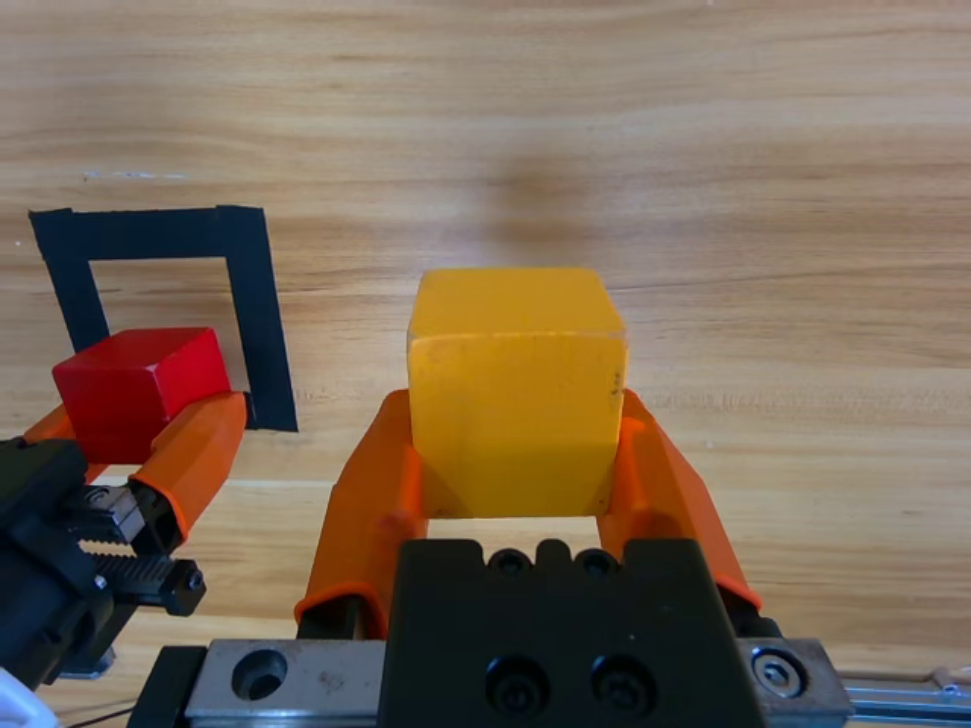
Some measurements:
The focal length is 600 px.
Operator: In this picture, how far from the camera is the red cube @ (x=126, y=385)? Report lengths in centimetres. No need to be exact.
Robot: 21 centimetres.
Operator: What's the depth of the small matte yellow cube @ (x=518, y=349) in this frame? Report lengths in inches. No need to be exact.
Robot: 4 inches.
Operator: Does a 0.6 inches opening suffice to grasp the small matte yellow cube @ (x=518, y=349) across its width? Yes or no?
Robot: No.
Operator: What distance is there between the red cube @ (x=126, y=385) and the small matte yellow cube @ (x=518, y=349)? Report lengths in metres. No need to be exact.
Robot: 0.16 metres.
